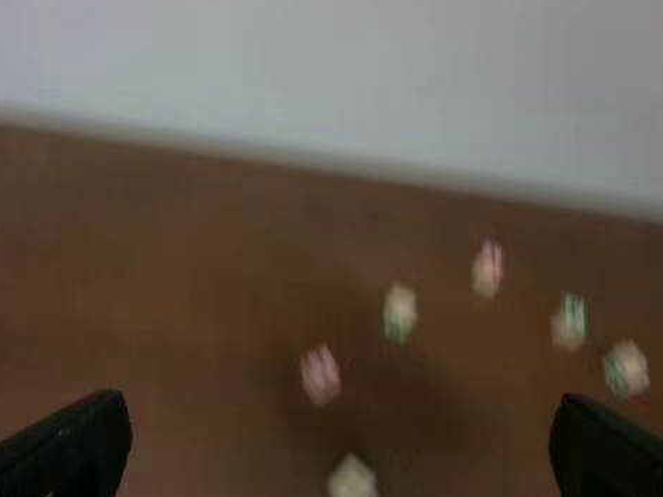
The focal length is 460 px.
Of the point at x=159, y=375 and the point at x=184, y=173, the camera is closer to the point at x=159, y=375.
The actual distance between the point at x=159, y=375 and the point at x=63, y=330 is close to 121 mm.
The point at x=146, y=115 has a depth from the camera of 738 mm.
The estimated depth of the point at x=350, y=295 from the camera is 564 mm.
The z-distance from the camera to the point at x=108, y=324 is 501 mm.
The point at x=350, y=295 lies at a distance from the point at x=146, y=115 of about 453 mm.
The straight-line distance between the point at x=108, y=324 and the point at x=437, y=316 is 375 mm.
